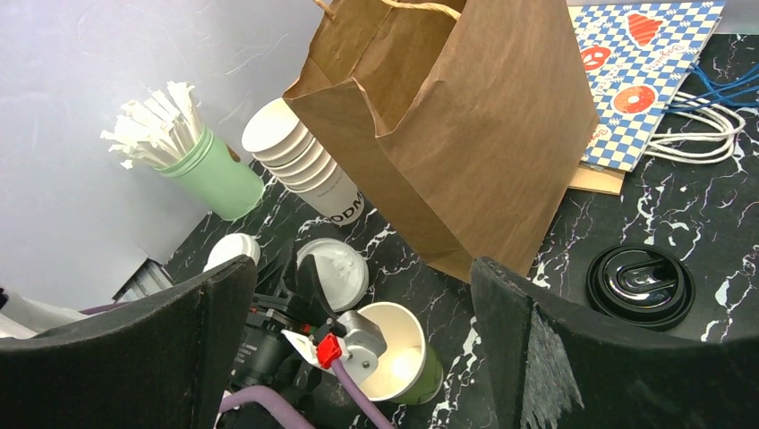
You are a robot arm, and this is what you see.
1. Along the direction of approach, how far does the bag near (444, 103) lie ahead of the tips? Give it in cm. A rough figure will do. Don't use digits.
eleven centimetres
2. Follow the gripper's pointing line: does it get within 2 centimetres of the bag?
no
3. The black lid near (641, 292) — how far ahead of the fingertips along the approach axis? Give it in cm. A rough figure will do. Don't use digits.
nine centimetres
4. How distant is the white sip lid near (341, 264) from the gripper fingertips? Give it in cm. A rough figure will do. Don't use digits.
thirty-seven centimetres
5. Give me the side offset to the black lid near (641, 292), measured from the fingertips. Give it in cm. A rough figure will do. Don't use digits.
right twenty-five centimetres
